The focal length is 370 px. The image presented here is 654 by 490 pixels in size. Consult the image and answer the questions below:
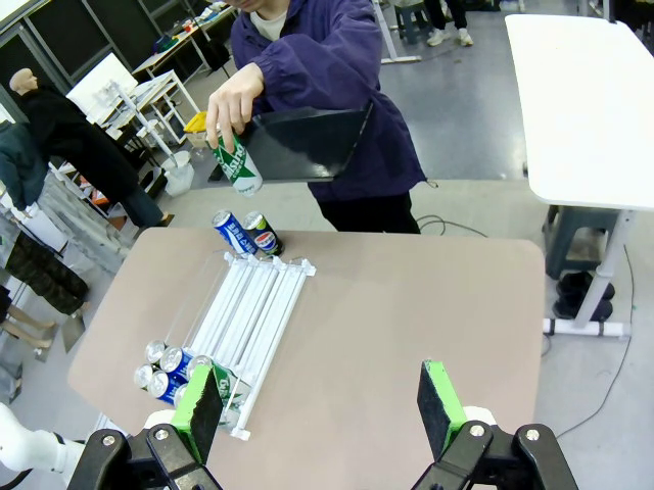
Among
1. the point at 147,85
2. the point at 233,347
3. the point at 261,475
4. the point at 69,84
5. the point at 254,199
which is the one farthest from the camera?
the point at 69,84

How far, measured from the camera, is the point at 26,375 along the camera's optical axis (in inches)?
98.38

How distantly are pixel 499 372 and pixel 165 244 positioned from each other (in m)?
0.965

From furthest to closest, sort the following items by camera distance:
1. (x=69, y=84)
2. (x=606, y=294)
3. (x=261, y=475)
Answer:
(x=69, y=84), (x=606, y=294), (x=261, y=475)

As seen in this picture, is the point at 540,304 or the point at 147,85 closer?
the point at 540,304

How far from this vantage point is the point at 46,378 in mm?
2350

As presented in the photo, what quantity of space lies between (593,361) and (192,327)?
57.88 inches

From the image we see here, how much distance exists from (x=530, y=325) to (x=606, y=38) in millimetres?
1258

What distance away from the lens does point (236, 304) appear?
2.662 feet

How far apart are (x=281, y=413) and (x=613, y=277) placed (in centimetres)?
156.4

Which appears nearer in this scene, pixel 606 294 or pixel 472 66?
pixel 606 294

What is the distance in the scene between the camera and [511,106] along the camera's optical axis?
2199 millimetres

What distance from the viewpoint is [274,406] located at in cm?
64.2

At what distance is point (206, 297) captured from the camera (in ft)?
2.841

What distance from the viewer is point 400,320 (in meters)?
0.657

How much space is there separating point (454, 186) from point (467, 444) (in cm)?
204.3

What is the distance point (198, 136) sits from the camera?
126.95 inches

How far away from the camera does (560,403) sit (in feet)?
3.819

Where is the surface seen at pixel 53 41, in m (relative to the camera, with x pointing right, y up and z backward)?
(-3.100, 2.425, -2.844)

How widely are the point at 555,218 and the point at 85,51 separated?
15.982 ft

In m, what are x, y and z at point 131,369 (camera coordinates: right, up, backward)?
(-0.498, -0.287, -0.822)

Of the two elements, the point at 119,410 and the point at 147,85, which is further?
the point at 147,85

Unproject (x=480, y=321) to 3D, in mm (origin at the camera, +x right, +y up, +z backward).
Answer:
(263, -113, -598)
